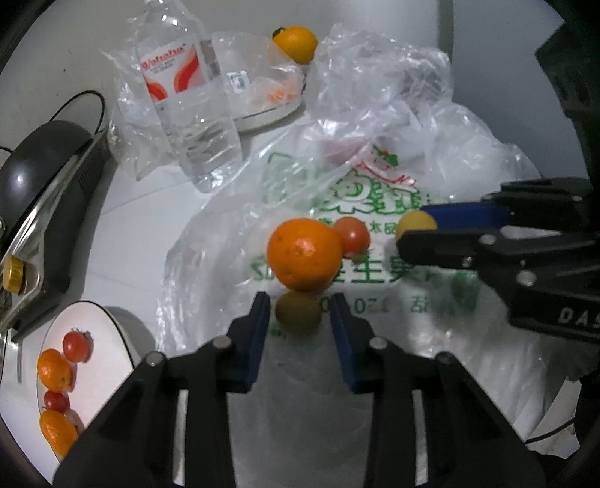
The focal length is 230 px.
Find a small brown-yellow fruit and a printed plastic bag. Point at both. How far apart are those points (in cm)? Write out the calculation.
Small brown-yellow fruit: pixel (298, 314), depth ≈ 11.7 cm
Printed plastic bag: pixel (360, 180), depth ≈ 19.5 cm
Offset in the image plane ≈ 10.8 cm
Depth offset = 19.5 − 11.7 = 7.8 cm
Straight-line distance = √(offset in the image plane² + depth offset²) = √(10.8² + 7.8²) = 13.3 cm
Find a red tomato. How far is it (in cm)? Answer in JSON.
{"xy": [351, 235], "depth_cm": 13.9}
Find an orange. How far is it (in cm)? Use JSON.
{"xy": [294, 43], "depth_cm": 31.2}
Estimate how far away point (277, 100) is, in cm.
26.0
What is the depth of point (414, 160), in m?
0.173
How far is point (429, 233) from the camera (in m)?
0.094
